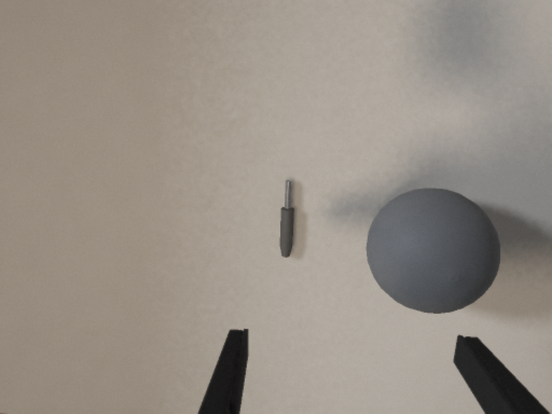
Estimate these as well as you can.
Between the plug at pixel column 287, row 222 and the ball at pixel column 433, row 250, the lens is nearest to the ball.
From the lens, pixel column 437, row 381 is about 27.5 cm away.
Along the camera's viewing axis, pixel column 484, row 52 is 21.1 cm out.
The distance of pixel column 437, row 381 from the plug at pixel column 287, row 222 is about 16.1 cm.
